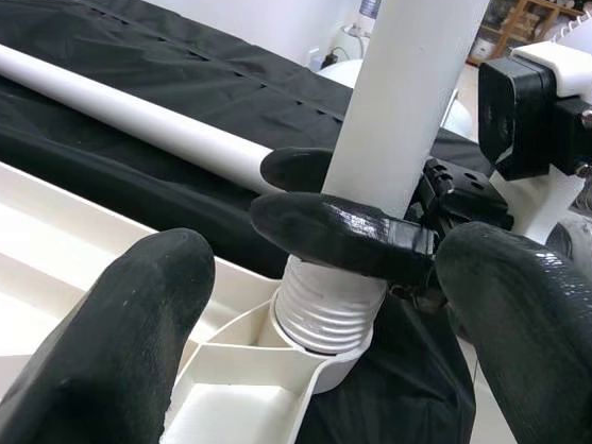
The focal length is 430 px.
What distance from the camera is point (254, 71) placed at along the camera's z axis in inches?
21.34

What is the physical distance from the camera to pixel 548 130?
172mm

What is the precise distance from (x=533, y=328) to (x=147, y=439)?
0.063m

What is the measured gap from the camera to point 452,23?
0.141 metres

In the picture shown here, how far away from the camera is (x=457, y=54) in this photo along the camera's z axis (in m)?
0.151

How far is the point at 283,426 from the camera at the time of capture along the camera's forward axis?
197 millimetres

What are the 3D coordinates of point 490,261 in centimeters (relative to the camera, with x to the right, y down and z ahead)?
(3.7, 0.8, 8.2)

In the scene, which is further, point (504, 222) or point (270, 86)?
point (270, 86)

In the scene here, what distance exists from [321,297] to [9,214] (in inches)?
7.73

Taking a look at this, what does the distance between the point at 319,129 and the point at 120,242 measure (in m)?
0.278

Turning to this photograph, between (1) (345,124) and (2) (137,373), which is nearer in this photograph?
(2) (137,373)

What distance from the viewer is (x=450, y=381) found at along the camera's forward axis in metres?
0.248

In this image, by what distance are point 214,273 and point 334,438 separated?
14.9cm

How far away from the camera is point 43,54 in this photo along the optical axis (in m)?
0.421

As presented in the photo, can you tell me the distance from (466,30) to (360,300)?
4.54 inches

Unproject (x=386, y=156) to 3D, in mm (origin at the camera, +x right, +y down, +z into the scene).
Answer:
(34, -25, 162)

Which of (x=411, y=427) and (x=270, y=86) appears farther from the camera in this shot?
(x=270, y=86)

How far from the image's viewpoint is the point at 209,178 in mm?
329

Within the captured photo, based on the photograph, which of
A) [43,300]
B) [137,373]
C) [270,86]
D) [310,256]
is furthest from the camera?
[270,86]

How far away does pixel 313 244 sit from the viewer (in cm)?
15.5

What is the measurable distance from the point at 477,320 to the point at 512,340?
11 mm

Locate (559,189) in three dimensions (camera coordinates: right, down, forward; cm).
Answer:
(11.3, -1.4, 18.4)

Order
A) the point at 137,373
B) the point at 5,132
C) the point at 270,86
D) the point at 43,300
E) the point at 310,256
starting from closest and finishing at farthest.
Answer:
1. the point at 137,373
2. the point at 310,256
3. the point at 43,300
4. the point at 5,132
5. the point at 270,86
